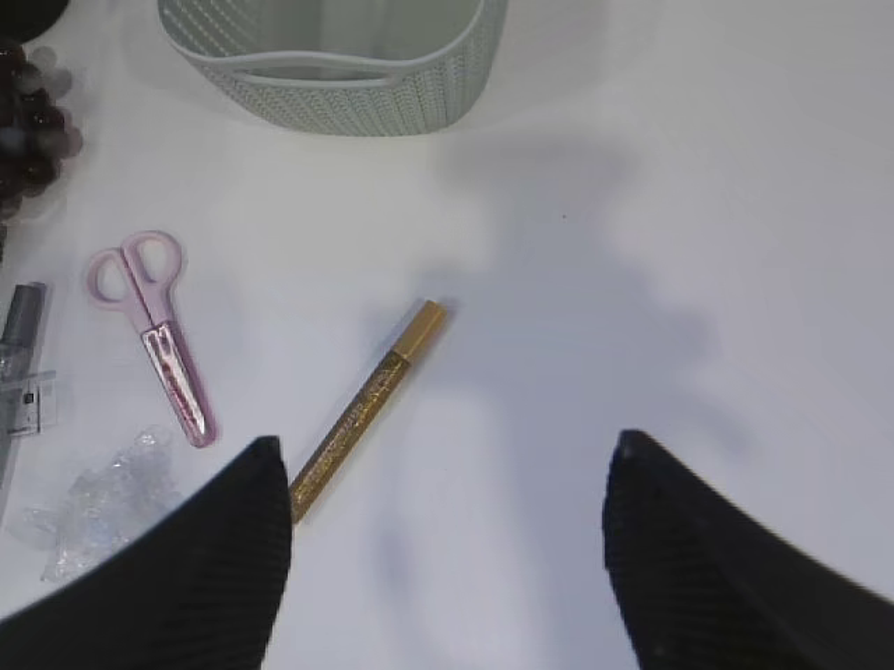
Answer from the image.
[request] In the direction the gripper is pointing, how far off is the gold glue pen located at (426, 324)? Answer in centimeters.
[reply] roughly 20.9 cm
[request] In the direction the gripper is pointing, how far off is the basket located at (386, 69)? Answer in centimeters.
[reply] roughly 20.2 cm
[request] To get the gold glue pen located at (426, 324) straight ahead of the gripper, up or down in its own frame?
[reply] down
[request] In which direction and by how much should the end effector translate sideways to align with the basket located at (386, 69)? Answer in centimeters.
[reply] left by 2.0 cm
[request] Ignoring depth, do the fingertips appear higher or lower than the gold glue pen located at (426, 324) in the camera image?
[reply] lower
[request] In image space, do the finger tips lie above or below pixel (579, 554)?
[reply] above
